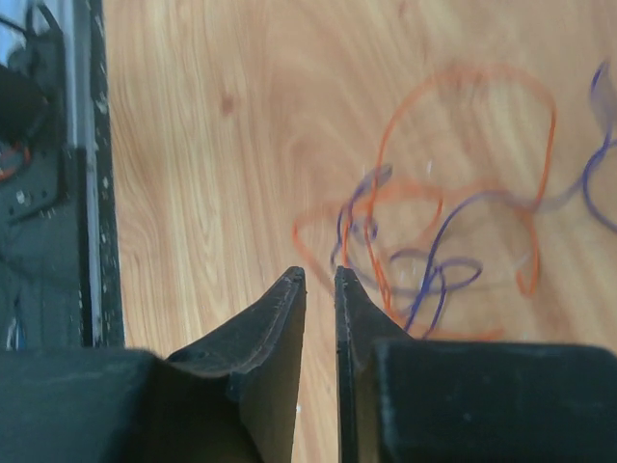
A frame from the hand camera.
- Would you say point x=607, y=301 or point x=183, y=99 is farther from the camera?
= point x=183, y=99
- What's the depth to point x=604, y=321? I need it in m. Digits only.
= 0.182
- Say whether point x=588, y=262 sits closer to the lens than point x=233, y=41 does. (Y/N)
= Y.
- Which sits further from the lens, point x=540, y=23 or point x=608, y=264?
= point x=540, y=23
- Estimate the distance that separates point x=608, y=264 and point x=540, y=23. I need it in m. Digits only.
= 0.142
